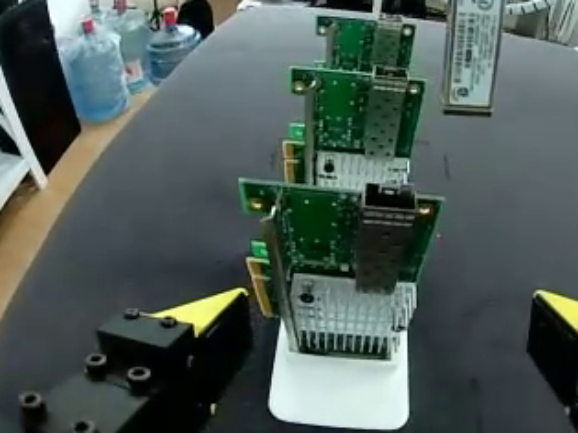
farther from camera (the point at [336, 129] vs the point at [83, 155])	The point at [83, 155]
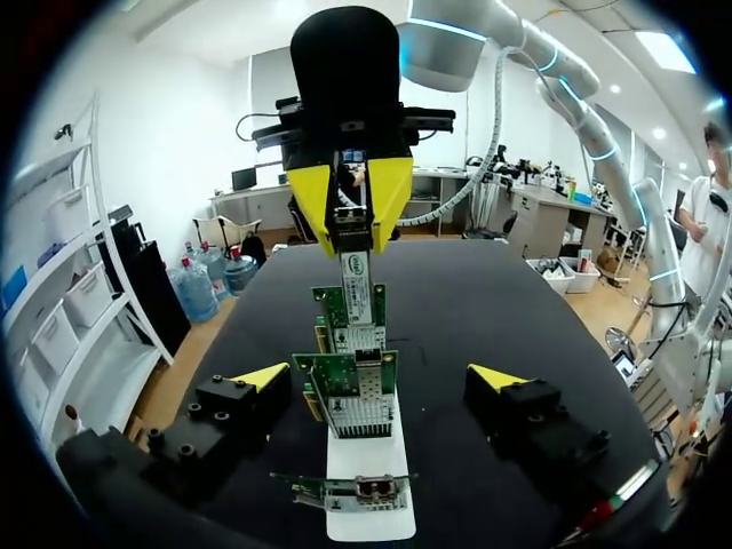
farther from camera (the point at [475, 124] vs the point at [222, 259])	The point at [475, 124]
